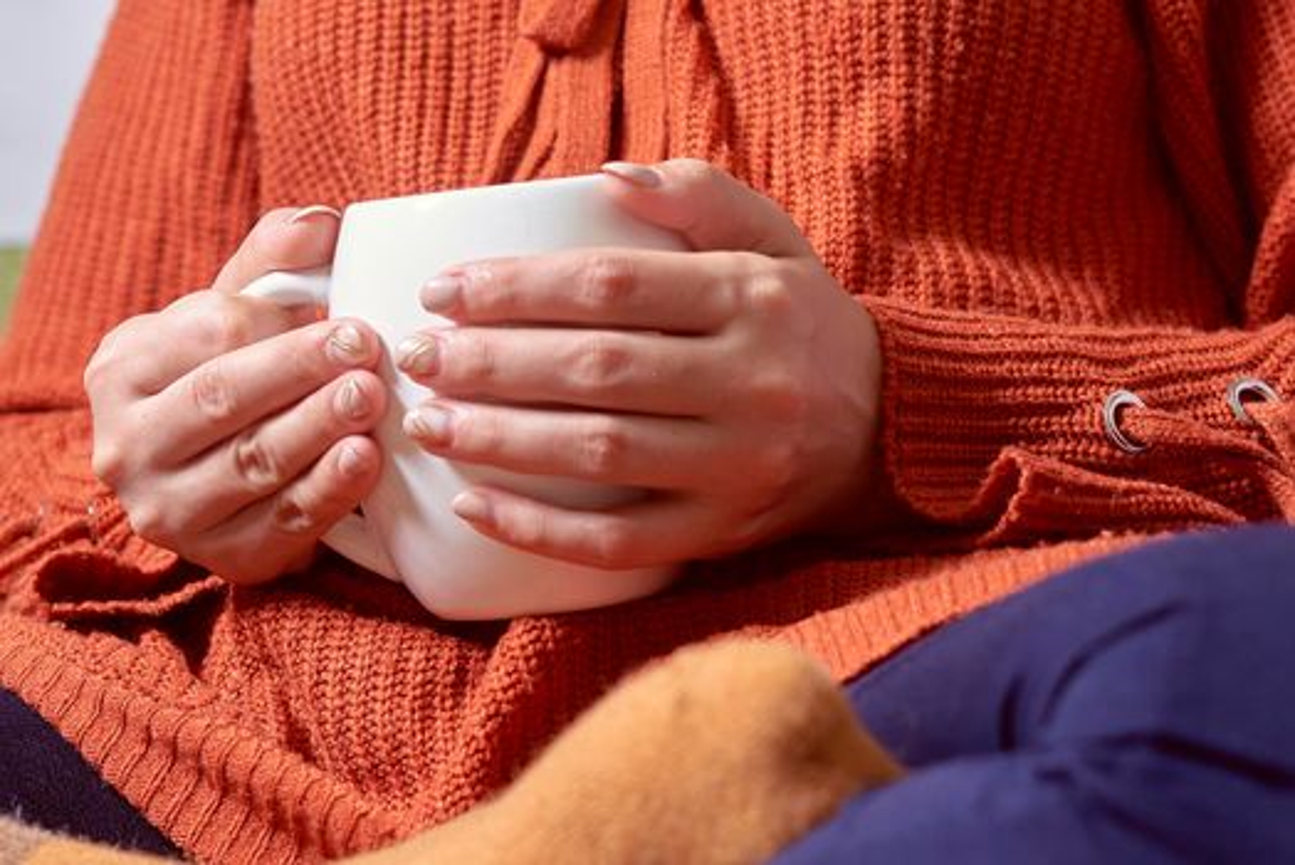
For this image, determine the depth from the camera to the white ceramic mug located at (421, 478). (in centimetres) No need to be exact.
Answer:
75
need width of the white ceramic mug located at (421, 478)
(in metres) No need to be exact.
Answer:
0.12
